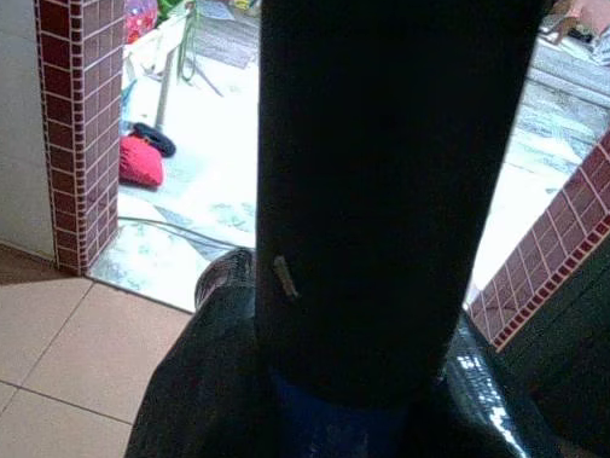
If you measured straight from the spot at pixel (187, 1) to the spot at pixel (565, 363) with a ruler, what would you get?
(A) 56.5 cm
(B) 118.2 cm
(C) 247.5 cm
(D) 518.0 cm
B
distance camera the spot at pixel (166, 100)
(A) 41.4 cm
(B) 256.4 cm
(C) 139.6 cm
(D) 76.0 cm
C
Checking: how far is the spot at pixel (565, 363) from my camera right now?
(A) 95.1 cm
(B) 60.6 cm
A
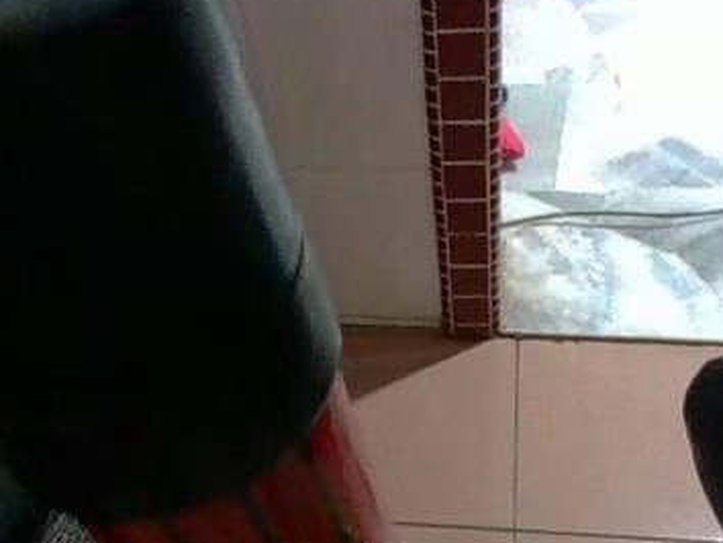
If you measured straight from the spot at pixel (664, 252) to the spot at pixel (501, 299) with a ruler, what would you get?
(A) 24.2 cm
(B) 38.1 cm
A
distance camera the spot at pixel (664, 252)
(A) 62.8 cm
(B) 114.0 cm
(C) 34.7 cm
(D) 19.1 cm
B
Checking: how far is the spot at pixel (344, 29) from my camera right now?
(A) 83.9 cm
(B) 154.1 cm
A
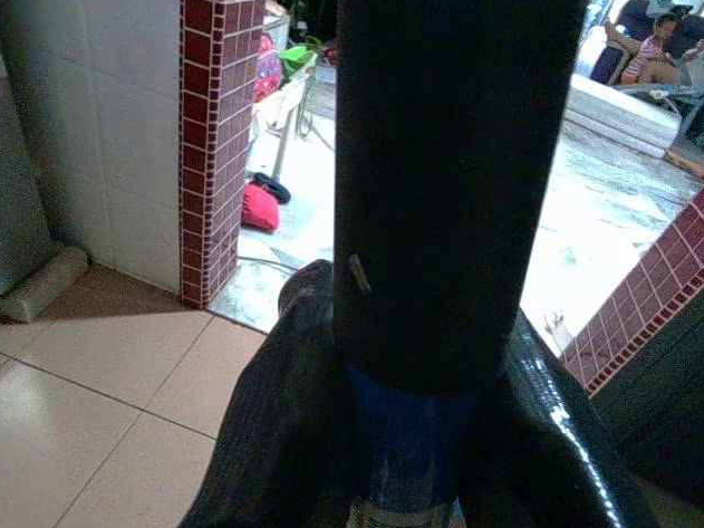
If you measured straight from the spot at pixel (209, 250) to the spot at pixel (98, 44) with a ruler, what would you get?
(A) 43.2 cm
(B) 26.5 cm
A
distance camera the spot at pixel (105, 429)
(A) 185.9 cm
(B) 84.6 cm
B
Checking: how far is the spot at pixel (98, 44) from my camera right now?
(A) 212.2 cm
(B) 79.7 cm
(C) 130.1 cm
B
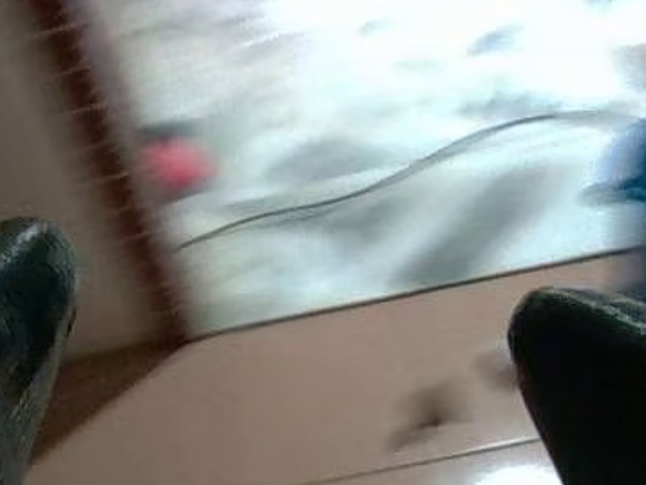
If you measured straight from the spot at pixel (420, 435) to the spot at pixel (98, 158) with a ruler, what would you get?
(A) 93.9 cm
(B) 54.2 cm
B
distance camera the spot at pixel (627, 379)
(A) 5.6 cm
(B) 8.0 cm
(C) 11.5 cm
B
Checking: how far is the spot at pixel (98, 158) from my camera right now?
(A) 43.8 cm
(B) 21.0 cm
(C) 91.0 cm
(D) 10.1 cm
C
